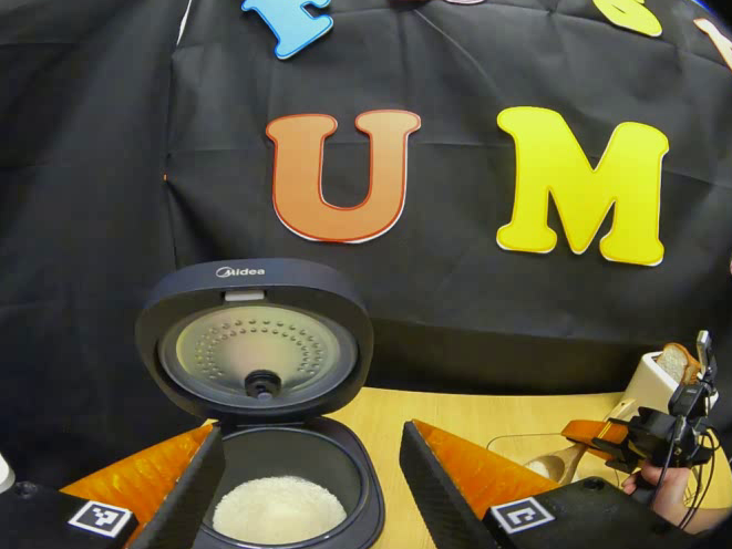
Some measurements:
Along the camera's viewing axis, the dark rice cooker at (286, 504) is 12.5 inches out.
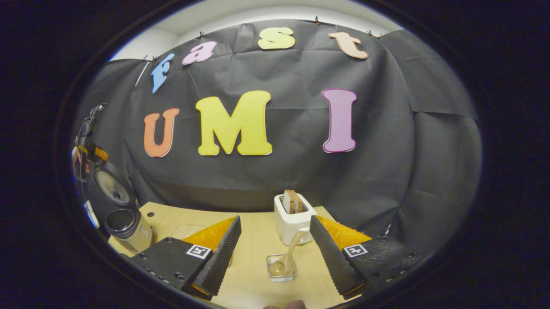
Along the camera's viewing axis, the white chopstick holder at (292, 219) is 17.2 inches out.
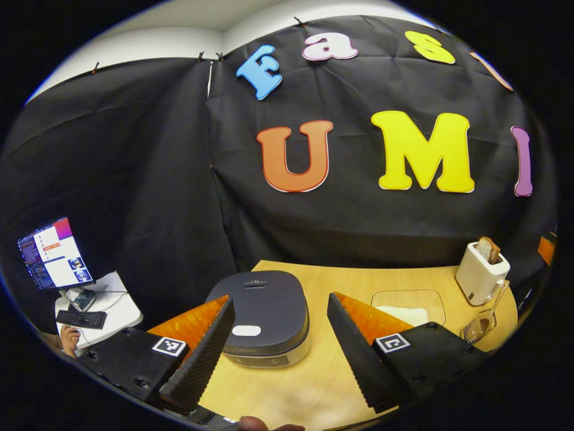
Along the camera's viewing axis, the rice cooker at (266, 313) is 11.5 inches out.
